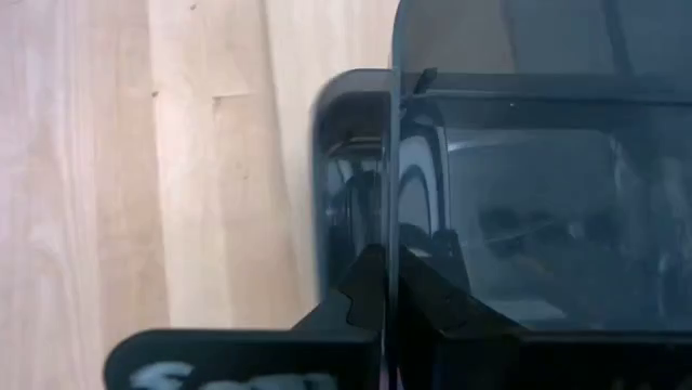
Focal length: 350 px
direct distance the surface at column 57, row 101–the surface at column 369, row 20 = 0.254 metres
camera-to-surface at column 289, row 99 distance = 0.254 metres
distance from camera to the surface at column 295, row 307 = 0.276 metres
